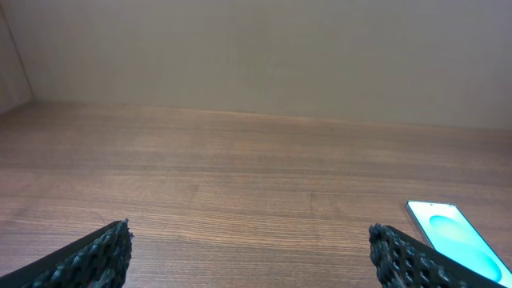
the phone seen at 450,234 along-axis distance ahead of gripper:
169 mm.
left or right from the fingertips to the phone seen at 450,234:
Right.
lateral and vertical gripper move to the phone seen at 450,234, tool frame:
Right by 244 mm, down by 171 mm.
